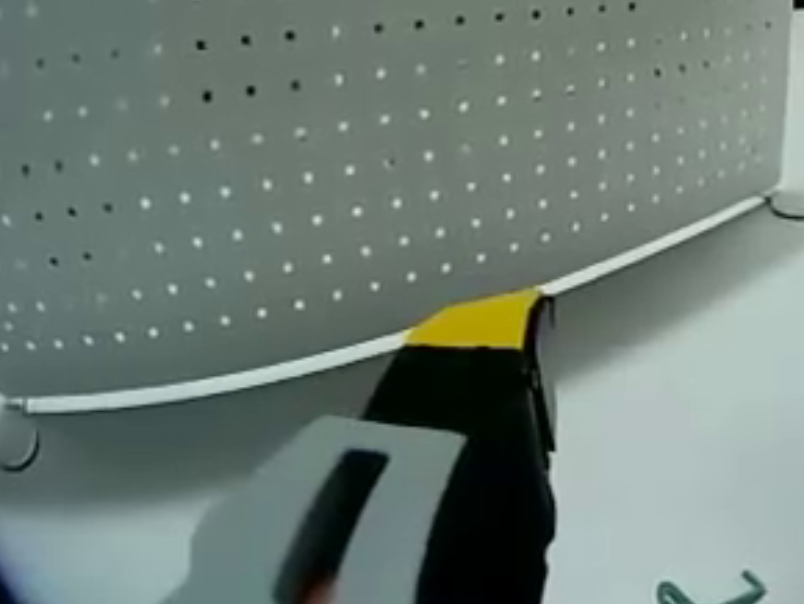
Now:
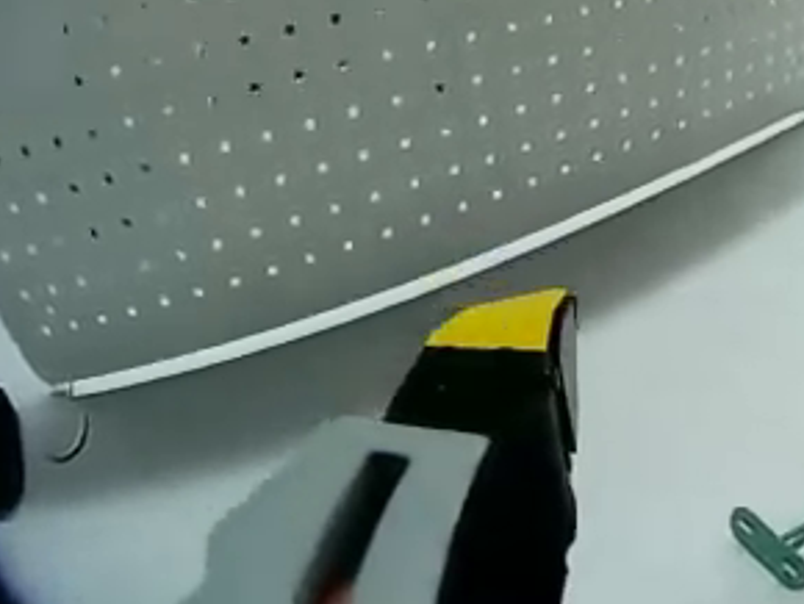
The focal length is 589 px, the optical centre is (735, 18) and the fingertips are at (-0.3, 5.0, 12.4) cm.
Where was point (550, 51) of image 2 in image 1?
[501, 131]
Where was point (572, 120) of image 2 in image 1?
[522, 200]
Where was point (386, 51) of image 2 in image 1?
[342, 121]
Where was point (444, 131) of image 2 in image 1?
[396, 202]
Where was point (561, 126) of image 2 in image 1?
[511, 204]
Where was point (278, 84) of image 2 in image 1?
[238, 143]
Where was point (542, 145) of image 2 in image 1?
[491, 222]
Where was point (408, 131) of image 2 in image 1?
[361, 200]
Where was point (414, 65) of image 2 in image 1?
[368, 136]
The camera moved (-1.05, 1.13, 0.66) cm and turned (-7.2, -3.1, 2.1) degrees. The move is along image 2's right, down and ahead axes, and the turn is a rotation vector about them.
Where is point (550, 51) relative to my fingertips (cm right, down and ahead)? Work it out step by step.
Match in image 1: (501, 131)
Lens distortion: too large to triangulate
Depth by eye ≈ 34.5 cm
Right of the camera ≈ -11.3 cm
Down from the camera ≈ 2.0 cm
Offset = (right, down, depth) - fingertips = (-11.3, 2.0, 34.5) - (-0.3, 5.0, 12.4) = (-11.0, -3.0, 22.1) cm
If I closed now, would that point be between the fingertips? no
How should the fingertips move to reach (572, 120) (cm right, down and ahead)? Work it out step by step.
Match in image 1: (522, 200)
Lens distortion: too large to triangulate
Depth by eye ≈ 36.6 cm
Right of the camera ≈ -10.5 cm
Down from the camera ≈ 6.6 cm
Offset = (right, down, depth) - fingertips = (-10.5, 6.6, 36.6) - (-0.3, 5.0, 12.4) = (-10.2, 1.6, 24.2) cm
If I closed now, would that point be between the fingertips? no
